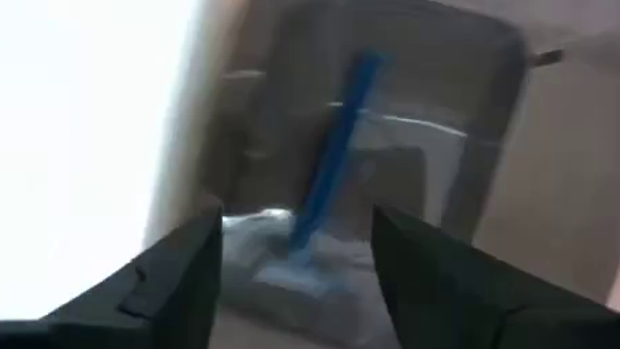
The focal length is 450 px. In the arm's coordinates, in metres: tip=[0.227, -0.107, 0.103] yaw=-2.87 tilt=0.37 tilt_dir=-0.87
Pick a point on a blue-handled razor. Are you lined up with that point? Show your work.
Blue-handled razor: pixel (328, 170)
Going straight down, the gripper lands at: (322, 187)
Offset right in the image ≈ 0.002 m
Offset up in the image ≈ 0.009 m
Image right, in the arm's axes = (cos(yaw), sin(yaw)) = (cos(-2.87), sin(-2.87)) = (-0.963, -0.268)
Image up, in the arm's axes = (-sin(yaw), cos(yaw)) = (0.268, -0.963)
Move = offset right · image right + offset up · image up = 0.002 · (-0.963, -0.268) + 0.009 · (0.268, -0.963) = (0.000, -0.009) m
New position = tip + move = (0.227, -0.107) + (0.000, -0.009) = (0.227, -0.116) m
Length of the move = √(0.000² + (-0.009)²) = 0.009 m
Lined up (within 0.02 m)? 0.009 < 0.02, so yes
